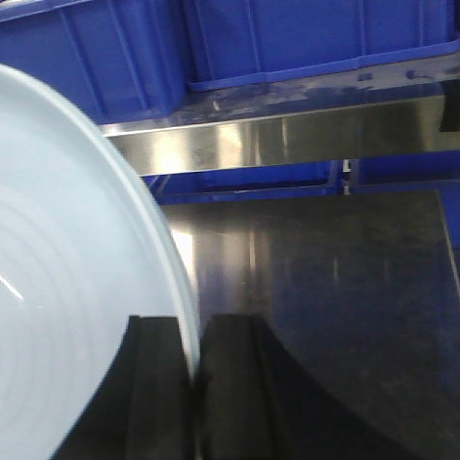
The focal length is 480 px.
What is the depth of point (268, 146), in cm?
54.1
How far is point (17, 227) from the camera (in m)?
0.15
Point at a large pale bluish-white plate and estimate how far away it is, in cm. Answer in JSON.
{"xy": [26, 241], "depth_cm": 15.3}
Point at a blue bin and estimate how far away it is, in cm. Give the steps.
Location: (247, 41)
Endpoints: (192, 45), (455, 32)
Apparent span = √((455 − 192)² + (45 − 32)²) = 263 px
Actual span ≈ 32.4 cm
Distance = focal length × actual span ÷ apparent span = 480 × 32.4 ÷ 263 = 59.1 cm
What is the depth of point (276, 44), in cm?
62.6
